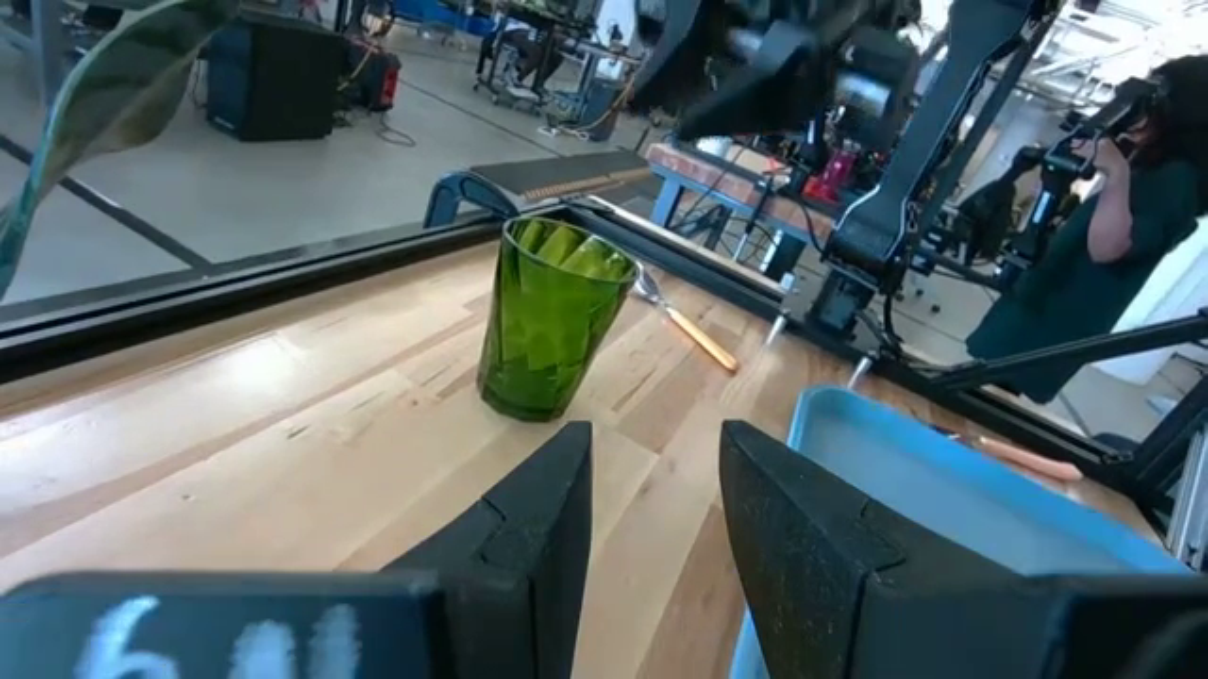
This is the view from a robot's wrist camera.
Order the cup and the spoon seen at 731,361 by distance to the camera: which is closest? The cup
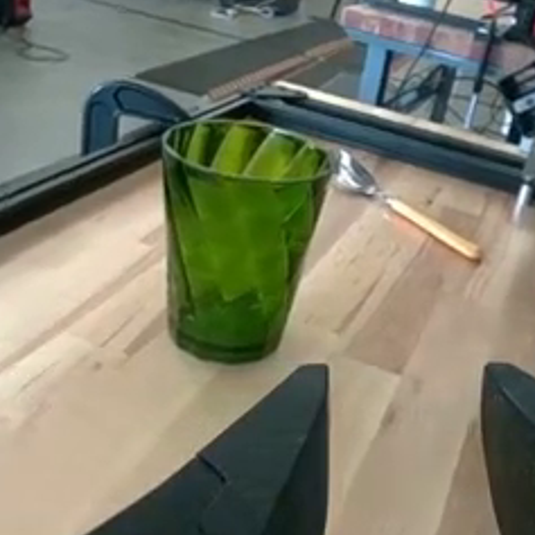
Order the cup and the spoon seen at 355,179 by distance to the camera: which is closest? The cup
